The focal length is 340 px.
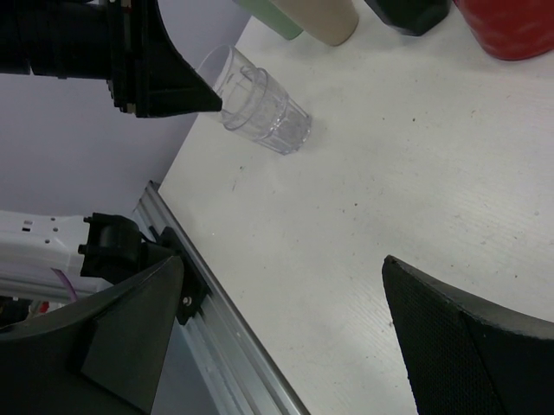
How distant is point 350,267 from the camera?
333 millimetres

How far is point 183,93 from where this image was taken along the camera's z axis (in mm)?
305

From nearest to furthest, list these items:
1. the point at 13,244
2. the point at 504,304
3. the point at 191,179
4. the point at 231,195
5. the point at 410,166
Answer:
the point at 504,304 < the point at 410,166 < the point at 13,244 < the point at 231,195 < the point at 191,179

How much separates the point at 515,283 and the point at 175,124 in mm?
685

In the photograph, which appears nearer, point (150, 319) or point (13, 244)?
point (150, 319)

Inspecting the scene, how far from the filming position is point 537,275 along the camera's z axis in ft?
0.743

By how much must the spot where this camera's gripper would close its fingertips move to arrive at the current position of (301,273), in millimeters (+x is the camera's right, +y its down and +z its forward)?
(21, 49, 225)

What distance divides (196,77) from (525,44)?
0.270m

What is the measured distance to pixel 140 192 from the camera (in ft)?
2.497

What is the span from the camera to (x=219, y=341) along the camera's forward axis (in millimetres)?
435

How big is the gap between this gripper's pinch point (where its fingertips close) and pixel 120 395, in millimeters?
79

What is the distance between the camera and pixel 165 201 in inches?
27.27

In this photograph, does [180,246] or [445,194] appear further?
[180,246]

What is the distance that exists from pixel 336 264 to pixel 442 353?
0.839ft

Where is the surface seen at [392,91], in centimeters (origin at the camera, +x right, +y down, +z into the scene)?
(11.7, -13.1, 36.5)

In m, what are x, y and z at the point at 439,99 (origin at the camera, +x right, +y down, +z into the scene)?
(0.148, -0.108, 0.322)

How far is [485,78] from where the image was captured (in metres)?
0.296

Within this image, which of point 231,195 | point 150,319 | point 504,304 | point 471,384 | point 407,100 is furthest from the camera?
point 231,195

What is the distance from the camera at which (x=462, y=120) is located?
0.980 feet

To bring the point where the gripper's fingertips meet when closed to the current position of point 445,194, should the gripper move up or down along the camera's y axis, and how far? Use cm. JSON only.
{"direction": "up", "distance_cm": 3.3}

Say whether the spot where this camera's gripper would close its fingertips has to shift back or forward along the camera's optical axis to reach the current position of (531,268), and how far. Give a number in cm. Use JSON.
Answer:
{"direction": "forward", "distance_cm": 8.1}

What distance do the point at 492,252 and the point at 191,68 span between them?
289mm

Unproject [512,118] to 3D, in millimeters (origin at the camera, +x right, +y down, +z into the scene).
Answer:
(183, -75, 269)

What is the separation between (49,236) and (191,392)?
10.49 inches

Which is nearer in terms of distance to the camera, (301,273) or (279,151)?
(301,273)

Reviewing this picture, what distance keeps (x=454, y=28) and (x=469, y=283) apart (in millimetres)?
252

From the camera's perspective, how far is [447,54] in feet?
1.085
